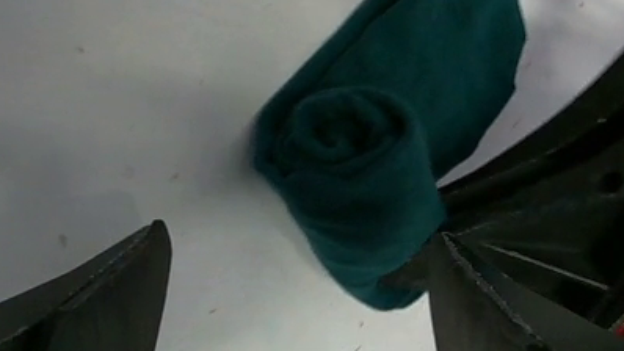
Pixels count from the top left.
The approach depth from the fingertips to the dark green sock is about 72mm.
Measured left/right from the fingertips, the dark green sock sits 23mm right.
